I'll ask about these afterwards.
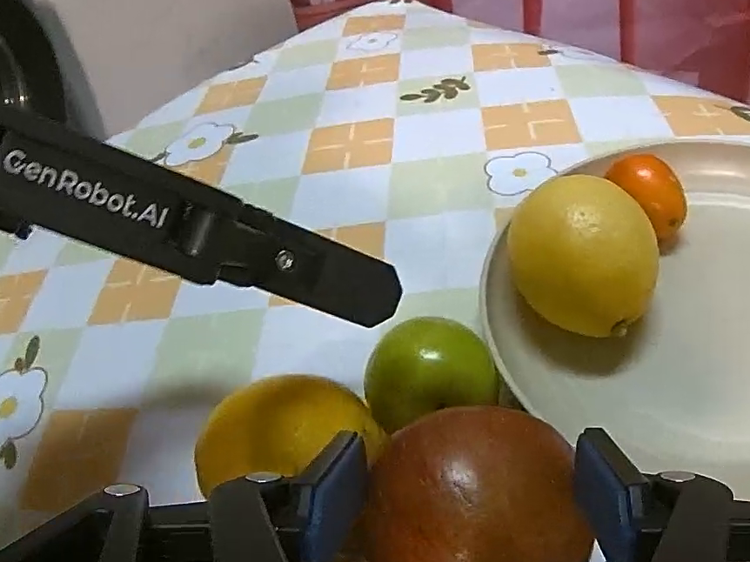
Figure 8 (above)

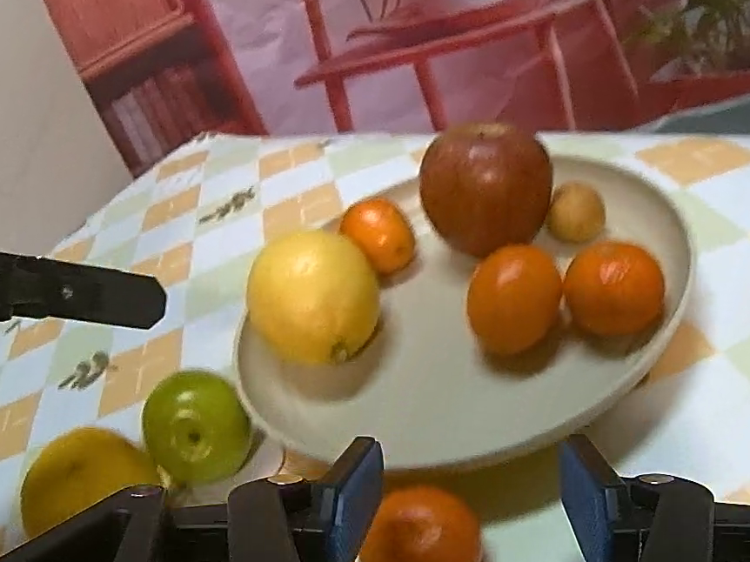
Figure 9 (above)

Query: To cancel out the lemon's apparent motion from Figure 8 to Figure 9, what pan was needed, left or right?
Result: Left.
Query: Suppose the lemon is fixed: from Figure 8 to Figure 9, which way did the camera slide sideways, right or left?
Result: Right.
